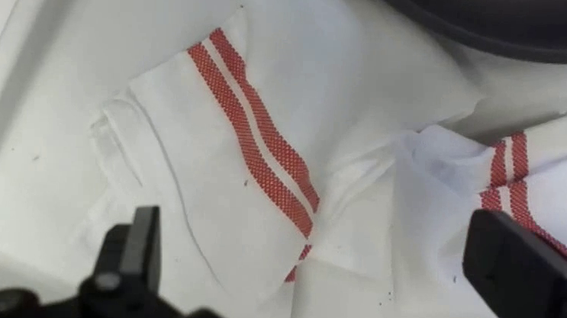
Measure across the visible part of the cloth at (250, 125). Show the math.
Physical size ≈ 13.2 cm
Edge pixels: (171, 58), (344, 205)
Size in the image = √((344 − 171)² + (205 − 58)²) = 227 px
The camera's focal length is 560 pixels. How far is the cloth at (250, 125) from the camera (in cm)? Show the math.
Depth = focal length × physical size / size in the image = 560 × 13.2 / 227 = 32.6 cm
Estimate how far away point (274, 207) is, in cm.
33.1
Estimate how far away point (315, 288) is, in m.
0.345
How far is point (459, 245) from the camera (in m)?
0.254
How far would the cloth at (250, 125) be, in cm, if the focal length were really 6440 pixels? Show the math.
Depth = focal length × physical size / size in the image = 6440 × 13.2 / 227 = 374.5 cm
